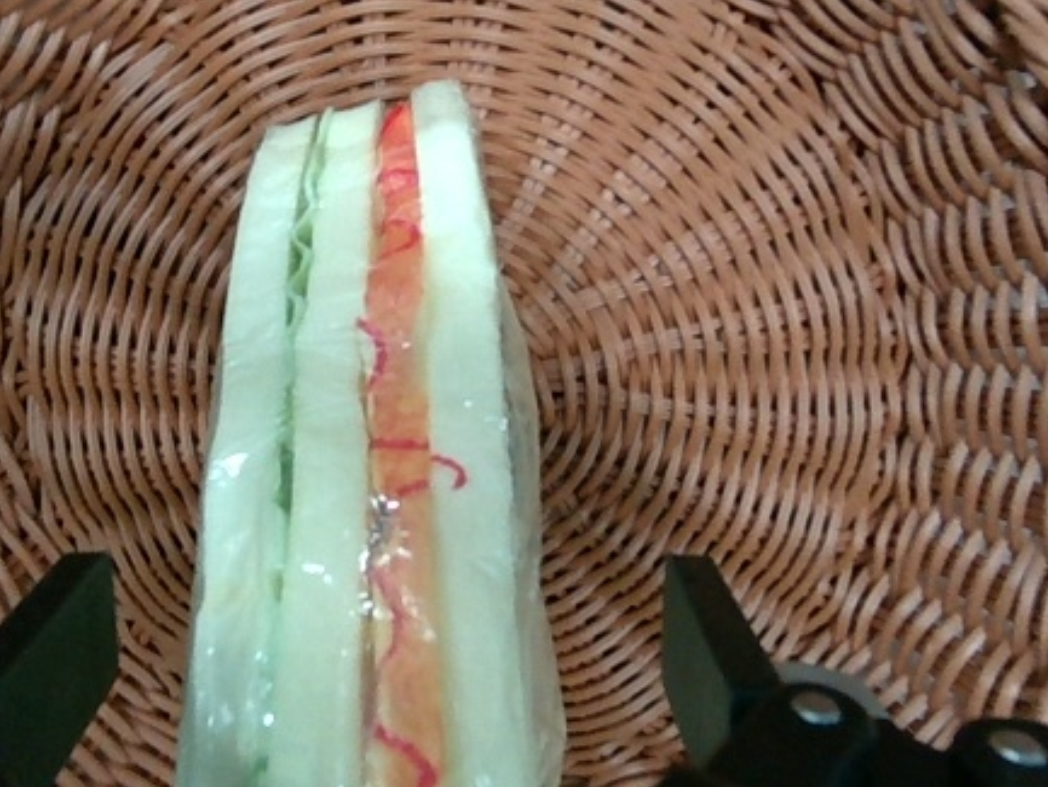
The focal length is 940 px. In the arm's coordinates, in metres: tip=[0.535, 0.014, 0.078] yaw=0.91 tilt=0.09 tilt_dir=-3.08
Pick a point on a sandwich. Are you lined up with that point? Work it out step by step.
Sandwich: pixel (376, 524)
Spot straight below the gripper: (396, 569)
Error right in the picture ≈ 0.001 m
Error up in the picture ≈ 0.017 m
Picture right, in the arm's axes = (cos(yaw), sin(yaw)) = (cos(0.91), sin(0.91)) = (0.614, 0.790)
Picture up, in the arm's axes = (-sin(yaw), cos(yaw)) = (-0.790, 0.614)
Move = error right * picture right + error up * picture up = 0.001 * (0.614, 0.790) + 0.017 * (-0.790, 0.614) = (-0.013, 0.011) m
Goal = tip + move = (0.535, 0.014) + (-0.013, 0.011) = (0.522, 0.025) m
Length of the move = sqrt((-0.013)^2 + 0.011^2) = 0.017 m
Lined up (within 0.02 m)? 0.017 < 0.02, so yes
